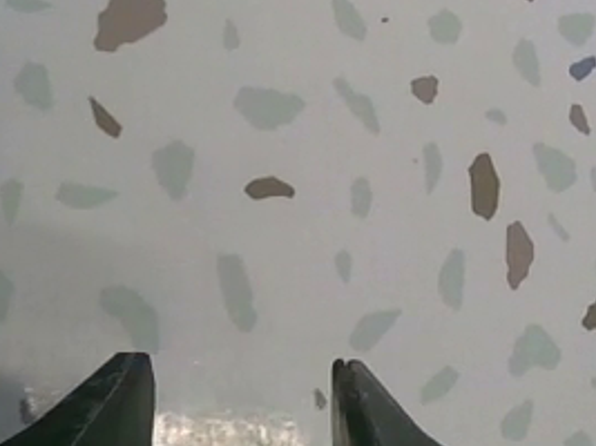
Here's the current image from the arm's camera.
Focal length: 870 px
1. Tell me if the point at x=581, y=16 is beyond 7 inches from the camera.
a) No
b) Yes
b
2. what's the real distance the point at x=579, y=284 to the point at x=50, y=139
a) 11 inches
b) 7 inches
b
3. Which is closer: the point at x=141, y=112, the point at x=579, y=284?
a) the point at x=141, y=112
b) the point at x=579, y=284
a
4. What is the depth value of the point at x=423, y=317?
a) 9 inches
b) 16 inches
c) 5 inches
a
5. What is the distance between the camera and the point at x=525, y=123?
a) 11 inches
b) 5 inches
a
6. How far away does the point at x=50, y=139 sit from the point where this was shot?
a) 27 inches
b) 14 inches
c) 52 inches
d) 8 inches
d
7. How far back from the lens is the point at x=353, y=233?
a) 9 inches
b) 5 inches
a
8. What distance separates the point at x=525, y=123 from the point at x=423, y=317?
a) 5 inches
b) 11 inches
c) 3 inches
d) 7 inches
c
